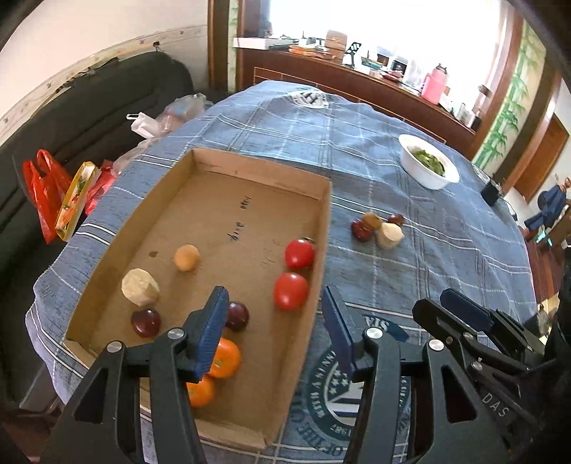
Is the spot at <370, 257> more in the foreground than the spot at <351, 91>? Yes or no?
Yes.
How far from the camera would you say the spot at <353, 82> is? In inches, please.
26.8
Work out how far the spot at <348, 280> is from the spot at <287, 405>. In inches, please.
5.9
